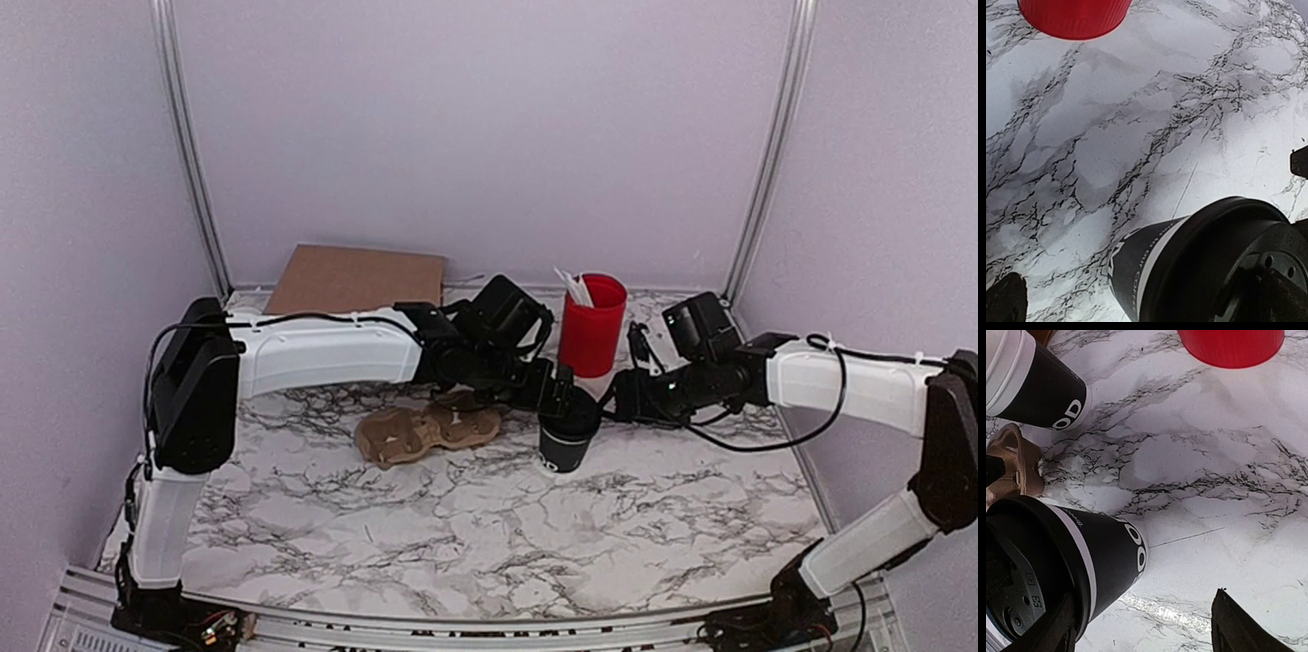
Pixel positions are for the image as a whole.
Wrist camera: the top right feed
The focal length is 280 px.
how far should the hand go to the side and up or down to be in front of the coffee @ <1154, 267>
0.2 in to the right; 0.3 in up

